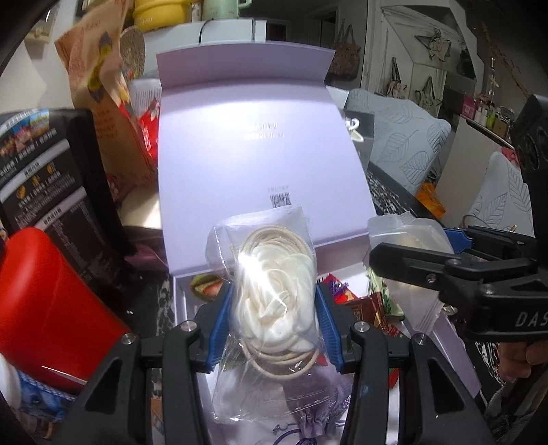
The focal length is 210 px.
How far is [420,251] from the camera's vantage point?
0.082 metres

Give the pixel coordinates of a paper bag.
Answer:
(100, 92)

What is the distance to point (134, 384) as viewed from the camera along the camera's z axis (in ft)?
0.141

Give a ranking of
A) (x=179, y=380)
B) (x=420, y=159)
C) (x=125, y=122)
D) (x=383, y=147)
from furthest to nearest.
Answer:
(x=383, y=147) → (x=420, y=159) → (x=125, y=122) → (x=179, y=380)

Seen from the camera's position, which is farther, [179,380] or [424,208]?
[424,208]

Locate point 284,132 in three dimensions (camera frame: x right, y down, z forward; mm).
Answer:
(12, -107, 210)

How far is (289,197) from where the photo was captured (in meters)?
0.198

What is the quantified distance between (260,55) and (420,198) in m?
1.390

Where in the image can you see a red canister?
(47, 308)

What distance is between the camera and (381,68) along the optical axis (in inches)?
48.33

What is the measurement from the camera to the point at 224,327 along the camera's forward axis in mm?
87

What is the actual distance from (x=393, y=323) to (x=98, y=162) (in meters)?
0.334

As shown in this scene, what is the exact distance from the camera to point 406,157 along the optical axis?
0.506 m

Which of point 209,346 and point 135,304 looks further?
point 135,304

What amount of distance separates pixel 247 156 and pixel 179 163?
0.066 metres

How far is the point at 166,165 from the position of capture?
0.177 meters

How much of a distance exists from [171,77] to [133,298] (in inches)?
10.56

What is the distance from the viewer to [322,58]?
204mm

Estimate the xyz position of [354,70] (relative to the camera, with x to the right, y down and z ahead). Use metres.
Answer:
(0.760, -1.501, 1.418)
